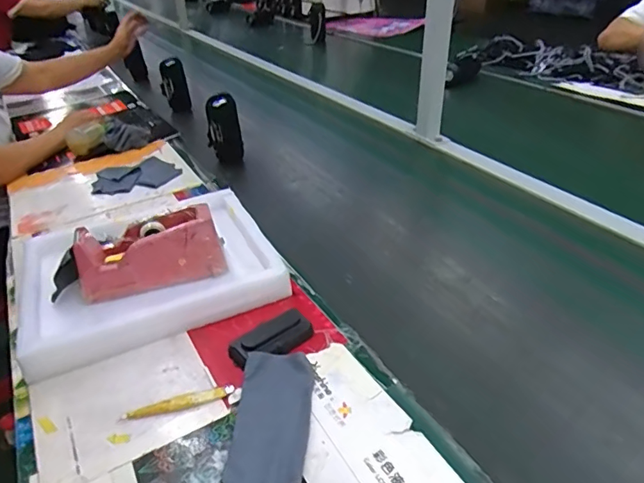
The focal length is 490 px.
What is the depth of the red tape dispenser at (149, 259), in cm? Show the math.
Edge pixels: (77, 271), (220, 238)
Actual size ≈ 21.1 cm
Size in pixels = √((220 − 77)² + (271 − 238)²) = 147 px
Distance = focal length × actual size / size in pixels = 490 × 21.1 / 147 = 70.3 cm
